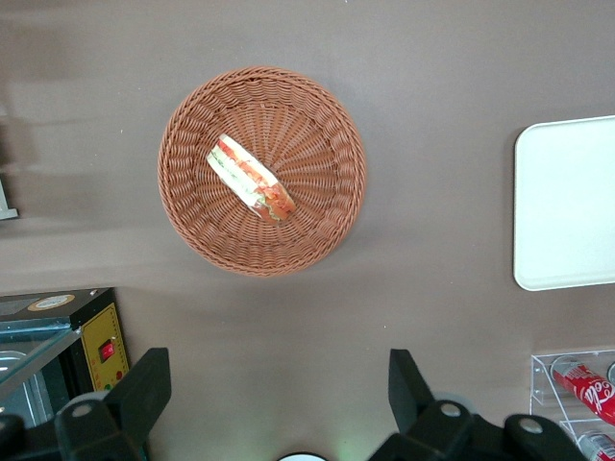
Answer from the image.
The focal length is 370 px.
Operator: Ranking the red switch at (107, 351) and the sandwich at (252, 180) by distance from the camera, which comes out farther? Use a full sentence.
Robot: Comparing how far the red switch at (107, 351) and the sandwich at (252, 180) are from the camera, the farther is the red switch.
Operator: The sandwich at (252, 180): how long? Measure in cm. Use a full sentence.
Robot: Measured end to end, the sandwich at (252, 180) is approximately 13.9 cm.
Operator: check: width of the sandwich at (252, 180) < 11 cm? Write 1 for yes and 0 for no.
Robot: 1
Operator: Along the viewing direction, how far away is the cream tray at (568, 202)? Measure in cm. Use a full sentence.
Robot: The cream tray at (568, 202) sits 58.0 cm from the camera.
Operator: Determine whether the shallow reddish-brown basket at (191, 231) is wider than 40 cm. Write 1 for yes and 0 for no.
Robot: 0
